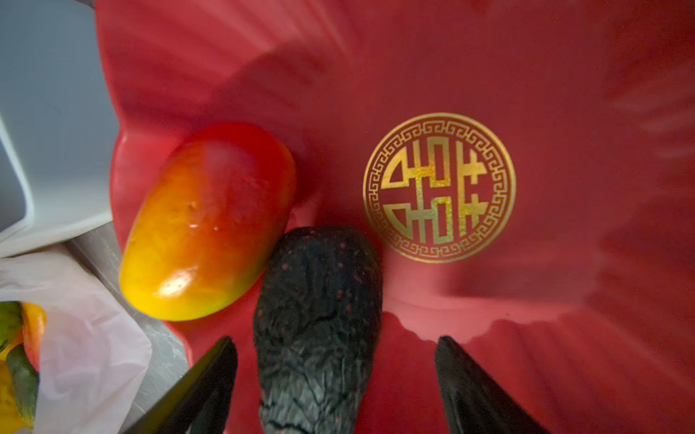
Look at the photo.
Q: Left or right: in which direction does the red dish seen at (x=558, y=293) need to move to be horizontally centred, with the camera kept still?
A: Left.
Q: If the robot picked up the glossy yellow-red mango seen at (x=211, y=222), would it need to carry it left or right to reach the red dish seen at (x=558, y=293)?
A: Right.
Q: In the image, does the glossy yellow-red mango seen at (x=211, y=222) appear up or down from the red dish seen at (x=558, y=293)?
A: Up.
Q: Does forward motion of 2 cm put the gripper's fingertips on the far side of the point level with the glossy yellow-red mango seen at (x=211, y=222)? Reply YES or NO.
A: YES.
